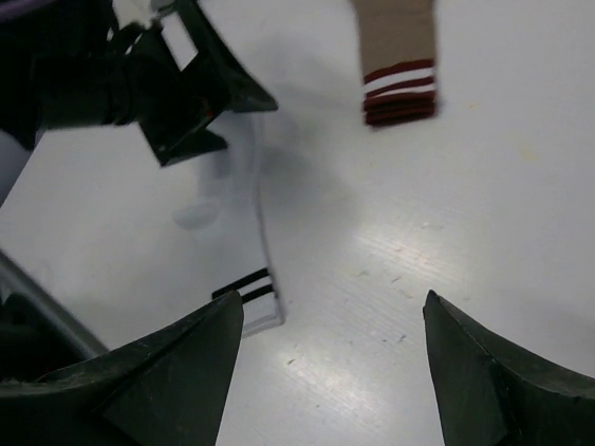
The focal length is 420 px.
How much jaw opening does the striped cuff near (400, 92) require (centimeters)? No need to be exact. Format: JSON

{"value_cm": 7}

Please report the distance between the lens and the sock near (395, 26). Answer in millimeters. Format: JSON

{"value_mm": 432}

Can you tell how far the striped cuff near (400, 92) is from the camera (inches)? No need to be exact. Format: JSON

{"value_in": 16}

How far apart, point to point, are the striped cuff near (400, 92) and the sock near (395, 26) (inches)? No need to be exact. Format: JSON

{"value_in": 3}

